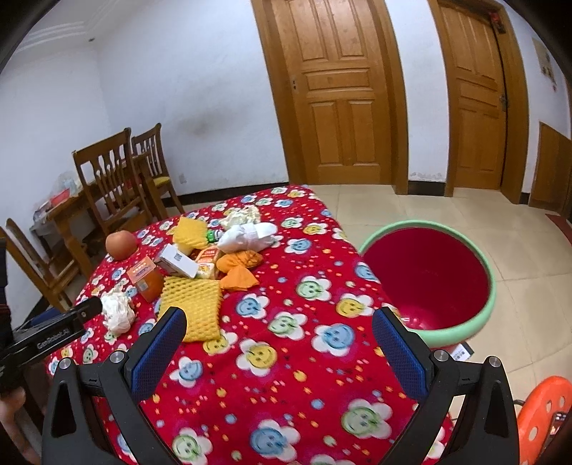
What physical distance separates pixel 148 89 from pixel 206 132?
86.9 centimetres

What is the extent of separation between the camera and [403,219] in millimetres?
1296

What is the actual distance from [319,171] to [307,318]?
5.995 feet

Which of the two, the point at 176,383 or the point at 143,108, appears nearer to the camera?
the point at 176,383

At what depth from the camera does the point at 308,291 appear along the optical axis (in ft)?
0.812

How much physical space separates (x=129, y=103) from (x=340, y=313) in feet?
8.822

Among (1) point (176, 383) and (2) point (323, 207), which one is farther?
(2) point (323, 207)

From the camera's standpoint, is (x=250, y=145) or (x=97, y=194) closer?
(x=97, y=194)

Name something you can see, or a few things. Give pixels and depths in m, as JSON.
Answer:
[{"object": "red bin", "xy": [429, 272], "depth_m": 0.368}]

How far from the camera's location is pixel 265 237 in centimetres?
31.5

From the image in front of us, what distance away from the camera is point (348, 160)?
1737 mm

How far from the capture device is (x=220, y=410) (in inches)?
5.76

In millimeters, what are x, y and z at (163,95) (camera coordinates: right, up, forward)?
(-1099, 1399, 1498)

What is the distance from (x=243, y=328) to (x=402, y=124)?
5.461ft

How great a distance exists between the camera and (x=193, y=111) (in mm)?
1575

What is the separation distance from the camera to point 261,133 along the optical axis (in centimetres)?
160.1

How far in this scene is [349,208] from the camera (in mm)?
1523

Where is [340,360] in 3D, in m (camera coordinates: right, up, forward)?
(0.052, -0.101, 0.170)
